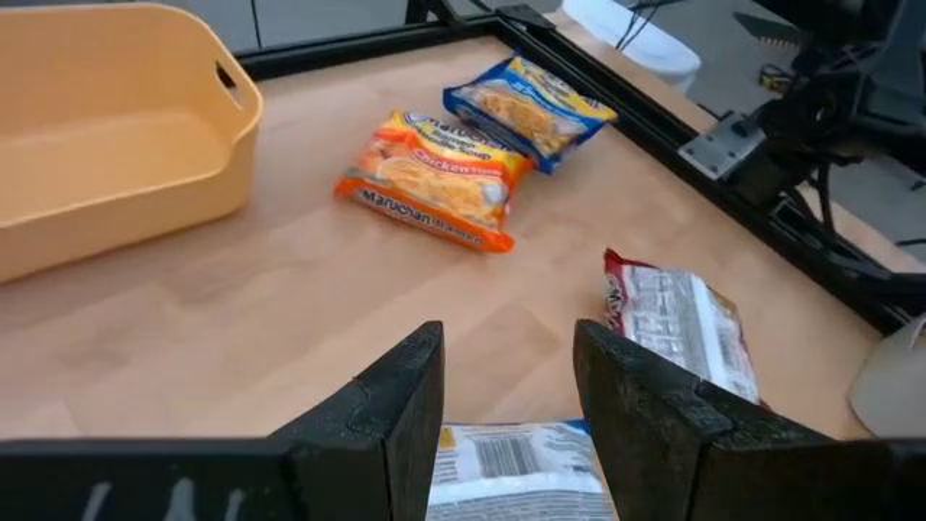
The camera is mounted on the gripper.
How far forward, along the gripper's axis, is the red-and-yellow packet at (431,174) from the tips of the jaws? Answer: Approx. 260 millimeters
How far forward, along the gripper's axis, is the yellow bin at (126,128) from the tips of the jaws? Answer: Approx. 255 millimeters
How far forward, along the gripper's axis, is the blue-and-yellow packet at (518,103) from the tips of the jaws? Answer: Approx. 347 millimeters
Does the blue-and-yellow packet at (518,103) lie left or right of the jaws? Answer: Right
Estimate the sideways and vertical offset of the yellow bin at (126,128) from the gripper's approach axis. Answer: 259 millimeters to the left / 34 millimeters up
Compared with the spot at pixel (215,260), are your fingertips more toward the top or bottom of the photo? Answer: Bottom
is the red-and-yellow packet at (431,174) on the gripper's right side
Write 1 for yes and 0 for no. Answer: 0
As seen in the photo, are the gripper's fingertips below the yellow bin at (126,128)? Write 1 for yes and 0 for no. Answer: 1
